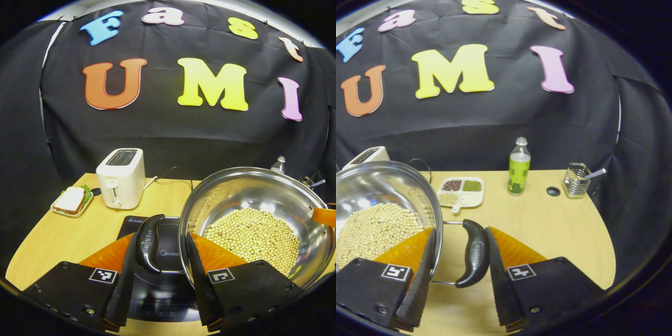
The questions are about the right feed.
Depth of the steel pot located at (345, 196) from the viewer in millimeters? Reply in plain English. It's 144 millimeters away.
From where the camera stands, is the wooden table located at (555, 224) or the surface at (516, 118) closer? Reply in plain English. The closer one is the wooden table located at (555, 224).
Find the depth of the surface at (345, 142). I need it in millimeters. Reply in plain English. 481 millimeters.
How far off is the surface at (464, 179) from whoever took this picture in millimeters? Reply in plain English. Estimated at 556 millimeters.
Guess how far the surface at (450, 115) is from the lens. I need it in millimeters. Reply in plain English. Approximately 613 millimeters.
